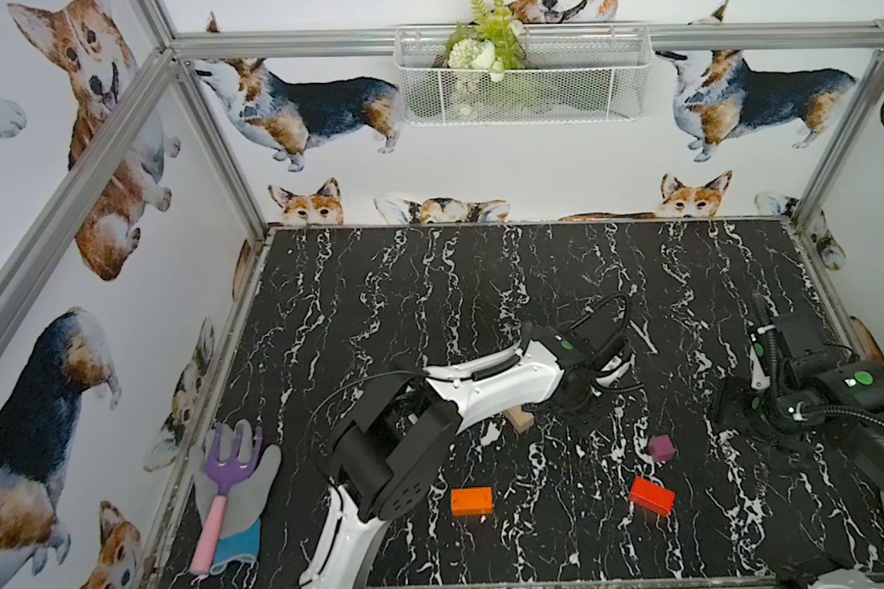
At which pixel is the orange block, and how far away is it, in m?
(466, 502), 0.851 m
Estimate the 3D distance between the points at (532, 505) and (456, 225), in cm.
62.5
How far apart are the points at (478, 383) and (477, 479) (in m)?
0.39
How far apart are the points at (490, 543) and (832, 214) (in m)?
0.96
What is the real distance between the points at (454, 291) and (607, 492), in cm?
46.9
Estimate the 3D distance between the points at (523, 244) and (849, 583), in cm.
78.5
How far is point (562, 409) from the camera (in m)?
0.80
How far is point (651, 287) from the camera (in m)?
1.13
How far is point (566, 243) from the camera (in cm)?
121.6
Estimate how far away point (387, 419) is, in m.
0.57
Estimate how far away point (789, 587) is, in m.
0.68
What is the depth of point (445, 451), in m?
0.53
